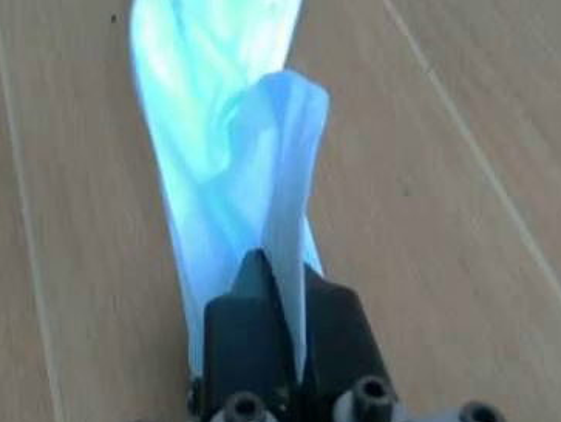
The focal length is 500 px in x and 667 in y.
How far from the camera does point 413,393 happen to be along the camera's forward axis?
0.473ft

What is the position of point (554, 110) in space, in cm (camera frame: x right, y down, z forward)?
(8.9, -2.4, 17.9)

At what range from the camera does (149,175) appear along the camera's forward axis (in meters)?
0.177

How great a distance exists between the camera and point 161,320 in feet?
0.511

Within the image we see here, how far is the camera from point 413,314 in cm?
15.4

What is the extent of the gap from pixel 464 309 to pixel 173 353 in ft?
0.289

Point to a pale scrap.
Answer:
[232,101]

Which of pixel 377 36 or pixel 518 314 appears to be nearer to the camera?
pixel 518 314

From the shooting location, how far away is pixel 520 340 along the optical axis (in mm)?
149

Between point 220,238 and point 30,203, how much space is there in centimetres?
8.3

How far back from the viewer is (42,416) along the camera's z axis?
145 millimetres

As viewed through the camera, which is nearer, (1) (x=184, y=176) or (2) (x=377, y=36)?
(1) (x=184, y=176)

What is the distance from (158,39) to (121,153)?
3.6cm

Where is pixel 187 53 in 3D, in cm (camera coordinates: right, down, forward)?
(-3.1, -3.8, 16.4)

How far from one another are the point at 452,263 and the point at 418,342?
0.074ft

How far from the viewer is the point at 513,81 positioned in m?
0.184

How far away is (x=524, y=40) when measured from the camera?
0.190m
